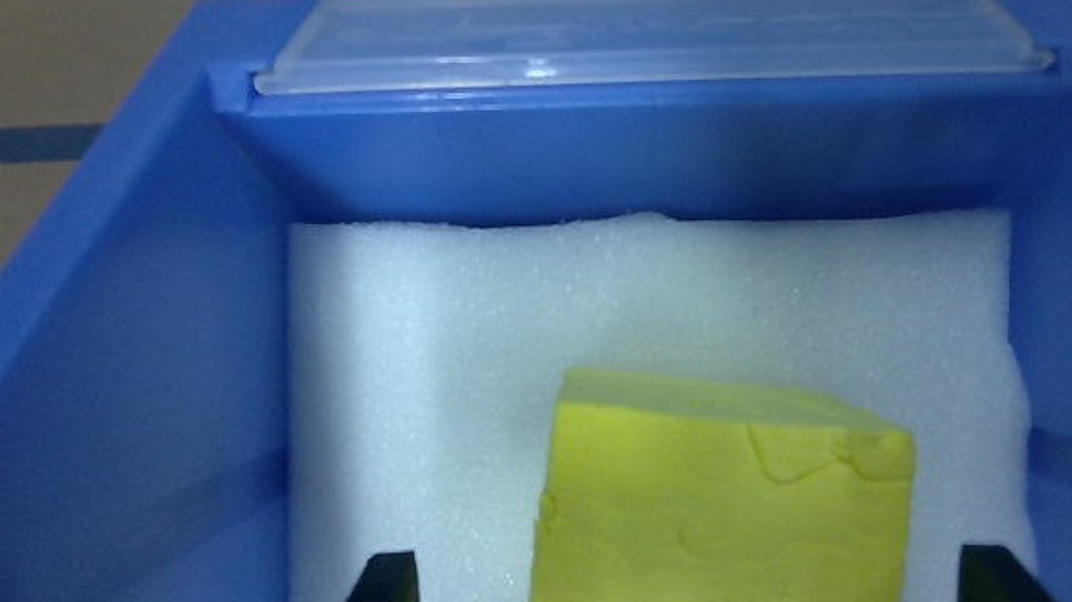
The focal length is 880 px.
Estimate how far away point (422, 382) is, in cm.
20.6
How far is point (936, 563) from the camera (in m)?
0.204
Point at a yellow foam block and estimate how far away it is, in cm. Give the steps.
Position in the image: (725, 523)
Opposite edges: (536, 536), (901, 570)
Size in pixels = sqrt((901 - 536)^2 + (570 - 536)^2) = 367 px
True size ≈ 6.0 cm
Distance = focal length * true size / size in pixels = 880 * 6.0 / 367 = 14.4 cm
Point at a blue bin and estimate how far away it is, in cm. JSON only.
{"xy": [145, 289], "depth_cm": 14.9}
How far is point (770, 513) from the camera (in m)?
0.144
